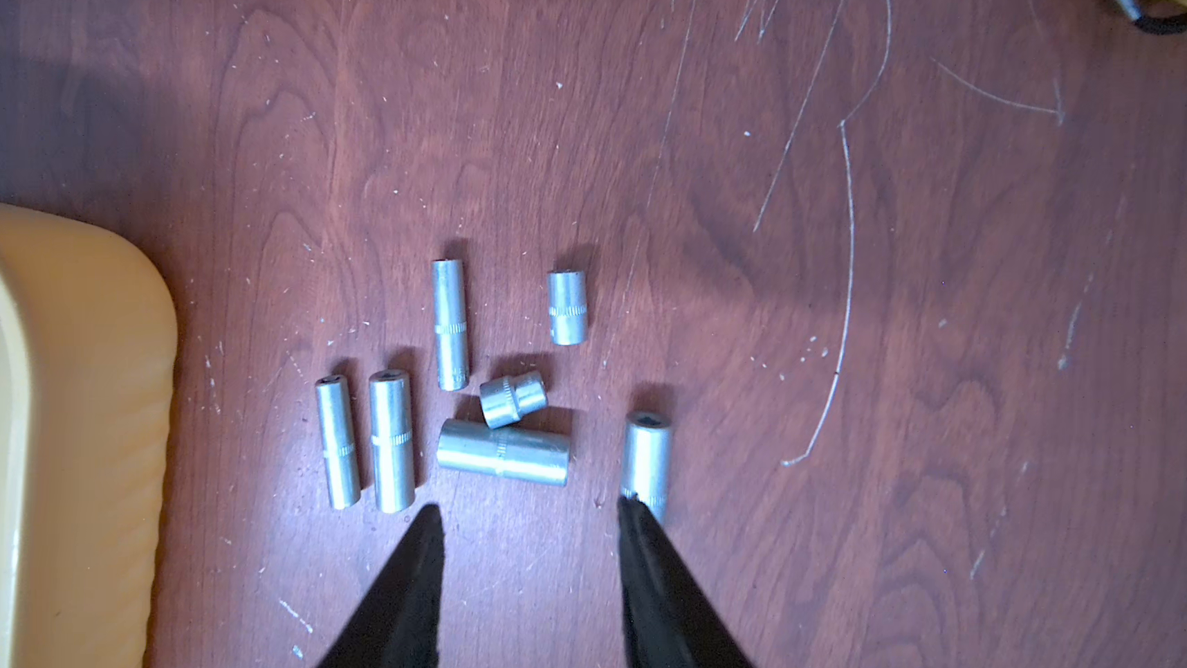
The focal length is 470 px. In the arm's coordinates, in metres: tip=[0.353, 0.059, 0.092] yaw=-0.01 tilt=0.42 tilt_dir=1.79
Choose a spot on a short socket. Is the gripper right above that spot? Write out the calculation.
Short socket: pixel (515, 393)
Spot straight below the gripper: (565, 400)
Gap right in the picture ≈ -0.017 m
Gap up in the picture ≈ 0.006 m
Picture right, in the arm's axes = (cos(yaw), sin(yaw)) = (cos(-0.01), sin(-0.01)) = (1.000, -0.010)
Picture up, in the arm's axes = (-sin(yaw), cos(yaw)) = (0.010, 1.000)
Move = gap right × picture right + gap up × picture up = -0.017 × (1.000, -0.010) + 0.006 × (0.010, 1.000) = (-0.017, 0.006) m
Goal = tip + move = (0.353, 0.059) + (-0.017, 0.006) = (0.336, 0.065) m
Distance to move = √((-0.017)² + 0.006²) = 0.018 m
Lined up (within 0.02 m)? 0.018 < 0.02, so yes
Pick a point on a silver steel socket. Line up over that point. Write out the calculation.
Silver steel socket: pixel (511, 454)
Spot straight below the gripper: (565, 400)
Gap right in the picture ≈ -0.018 m
Gap up in the picture ≈ -0.013 m
Picture right, in the arm's axes = (cos(yaw), sin(yaw)) = (cos(-0.01), sin(-0.01)) = (1.000, -0.010)
Picture up, in the arm's axes = (-sin(yaw), cos(yaw)) = (0.010, 1.000)
Move = gap right × picture right + gap up × picture up = -0.018 × (1.000, -0.010) + (-0.013) × (0.010, 1.000) = (-0.018, -0.013) m
Goal = tip + move = (0.353, 0.059) + (-0.018, -0.013) = (0.335, 0.046) m
Distance to move = √((-0.018)² + (-0.013)²) = 0.022 m
Lined up before the move (within 0.02 m)? 0.022 ≥ 0.02, so no
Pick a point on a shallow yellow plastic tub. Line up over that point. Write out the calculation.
Shallow yellow plastic tub: pixel (31, 442)
Spot straight below the gripper: (565, 400)
Gap right in the picture ≈ -0.154 m
Gap up in the picture ≈ -0.001 m
Picture right, in the arm's axes = (cos(yaw), sin(yaw)) = (cos(-0.01), sin(-0.01)) = (1.000, -0.010)
Picture up, in the arm's axes = (-sin(yaw), cos(yaw)) = (0.010, 1.000)
Move = gap right × picture right + gap up × picture up = -0.154 × (1.000, -0.010) + (-0.001) × (0.010, 1.000) = (-0.154, 0.001) m
Goal = tip + move = (0.353, 0.059) + (-0.154, 0.001) = (0.199, 0.060) m
Distance to move = √((-0.154)² + 0.001²) = 0.154 m
Lined up before the move (within 0.02 m)? 0.154 ≥ 0.02, so no
